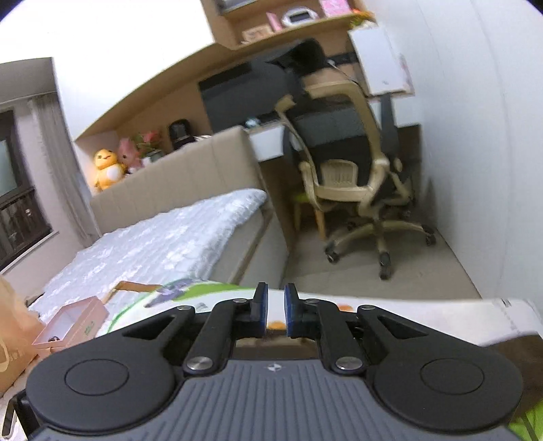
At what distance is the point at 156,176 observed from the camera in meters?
1.466

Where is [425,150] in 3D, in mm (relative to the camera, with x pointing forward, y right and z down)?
(1154, 822, -433)

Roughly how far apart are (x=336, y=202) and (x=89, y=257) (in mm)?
1495

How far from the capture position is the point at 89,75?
1.297m

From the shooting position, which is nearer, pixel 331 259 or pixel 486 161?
pixel 486 161

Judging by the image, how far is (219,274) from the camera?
80.7 cm

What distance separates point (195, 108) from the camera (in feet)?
5.729

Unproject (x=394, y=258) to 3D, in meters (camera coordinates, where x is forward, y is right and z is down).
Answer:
(1.198, 0.619, 0.152)

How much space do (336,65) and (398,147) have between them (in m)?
1.102

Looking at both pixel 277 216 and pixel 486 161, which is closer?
pixel 486 161

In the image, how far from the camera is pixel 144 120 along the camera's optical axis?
1.881 m

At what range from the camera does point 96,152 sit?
1792 millimetres

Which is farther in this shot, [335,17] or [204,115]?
[204,115]

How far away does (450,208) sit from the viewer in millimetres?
1000

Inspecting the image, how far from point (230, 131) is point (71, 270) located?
1.286 m

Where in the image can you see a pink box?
[75,322]

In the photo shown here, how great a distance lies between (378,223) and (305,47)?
943 millimetres

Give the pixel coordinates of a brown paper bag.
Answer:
(14, 332)

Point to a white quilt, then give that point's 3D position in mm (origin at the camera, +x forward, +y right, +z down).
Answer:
(153,244), at (1000, -526, 67)

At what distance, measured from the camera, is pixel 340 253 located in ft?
4.626
